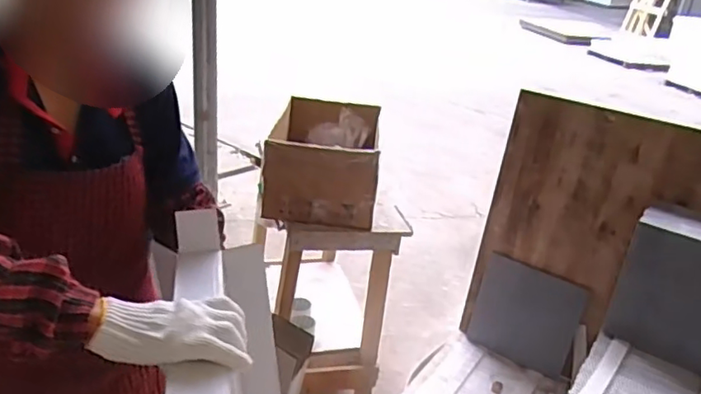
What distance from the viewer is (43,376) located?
84.4 centimetres

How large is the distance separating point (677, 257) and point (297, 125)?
1157 millimetres

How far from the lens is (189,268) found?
73.3cm

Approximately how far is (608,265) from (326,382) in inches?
35.07

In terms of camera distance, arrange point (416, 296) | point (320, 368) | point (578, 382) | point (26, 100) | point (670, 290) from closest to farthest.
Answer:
point (26, 100)
point (578, 382)
point (670, 290)
point (320, 368)
point (416, 296)

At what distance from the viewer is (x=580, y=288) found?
1741 millimetres

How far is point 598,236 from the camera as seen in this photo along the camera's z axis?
169.6cm

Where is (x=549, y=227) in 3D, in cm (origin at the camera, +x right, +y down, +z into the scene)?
(60.2, 9.1, 177.2)

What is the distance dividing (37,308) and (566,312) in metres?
1.555

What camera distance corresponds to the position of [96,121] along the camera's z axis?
2.630 feet

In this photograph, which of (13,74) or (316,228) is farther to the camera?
(316,228)

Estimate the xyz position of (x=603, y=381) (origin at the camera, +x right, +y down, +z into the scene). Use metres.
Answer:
(0.572, 0.417, 1.326)

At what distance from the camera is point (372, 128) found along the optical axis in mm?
1802

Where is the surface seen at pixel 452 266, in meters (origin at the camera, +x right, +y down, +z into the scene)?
(0.470, 0.322, 2.706)

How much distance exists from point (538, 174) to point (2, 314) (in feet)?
5.018

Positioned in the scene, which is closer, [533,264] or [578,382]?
[578,382]

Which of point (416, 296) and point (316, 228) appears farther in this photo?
point (416, 296)

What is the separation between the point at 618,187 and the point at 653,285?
0.926 feet

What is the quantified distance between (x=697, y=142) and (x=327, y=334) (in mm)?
1206

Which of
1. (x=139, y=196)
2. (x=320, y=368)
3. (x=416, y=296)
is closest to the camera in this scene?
(x=139, y=196)

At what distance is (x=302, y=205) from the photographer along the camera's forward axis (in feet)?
4.842

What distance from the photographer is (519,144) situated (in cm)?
177.1

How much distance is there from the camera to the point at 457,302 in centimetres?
252.5
